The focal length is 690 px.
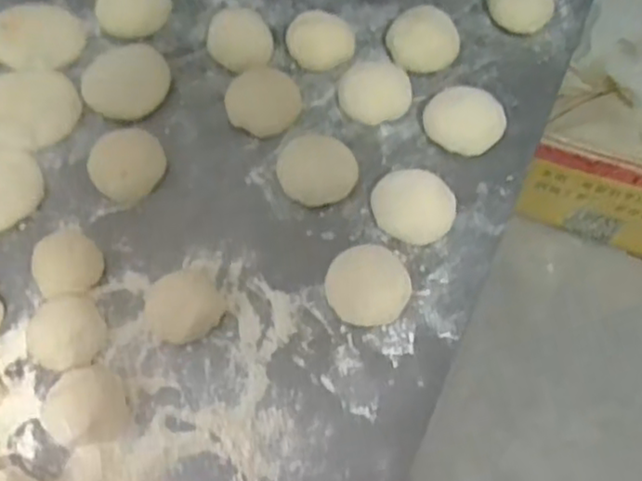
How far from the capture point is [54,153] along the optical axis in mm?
621

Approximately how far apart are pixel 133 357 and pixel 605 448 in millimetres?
1109

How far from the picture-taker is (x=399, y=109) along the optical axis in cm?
64.0

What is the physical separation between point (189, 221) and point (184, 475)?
0.214 meters

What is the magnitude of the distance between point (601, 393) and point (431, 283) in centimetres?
97.5

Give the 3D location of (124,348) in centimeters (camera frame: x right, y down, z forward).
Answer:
(-15.5, 8.5, 53.7)

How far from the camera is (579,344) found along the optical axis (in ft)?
4.683

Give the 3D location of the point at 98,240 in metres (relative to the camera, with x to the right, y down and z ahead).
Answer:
(-0.191, 0.000, 0.585)

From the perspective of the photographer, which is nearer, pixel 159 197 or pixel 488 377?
pixel 159 197

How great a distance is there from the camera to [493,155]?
0.625 m

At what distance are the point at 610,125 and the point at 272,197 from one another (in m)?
1.065

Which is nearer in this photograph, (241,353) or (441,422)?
(241,353)

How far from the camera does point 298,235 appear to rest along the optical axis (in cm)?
59.3

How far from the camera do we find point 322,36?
66.2 centimetres

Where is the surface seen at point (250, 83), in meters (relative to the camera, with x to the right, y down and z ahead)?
(-0.064, -0.143, 0.625)

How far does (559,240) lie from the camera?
59.06 inches

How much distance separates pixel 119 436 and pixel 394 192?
11.34 inches

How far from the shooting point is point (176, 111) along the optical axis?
25.58 inches

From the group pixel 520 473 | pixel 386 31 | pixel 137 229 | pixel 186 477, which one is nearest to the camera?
pixel 186 477

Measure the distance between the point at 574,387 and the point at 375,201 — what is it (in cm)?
99.2

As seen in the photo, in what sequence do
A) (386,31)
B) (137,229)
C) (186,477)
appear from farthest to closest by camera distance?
1. (386,31)
2. (137,229)
3. (186,477)

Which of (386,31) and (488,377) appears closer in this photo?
(386,31)

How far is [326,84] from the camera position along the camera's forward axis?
0.671 meters
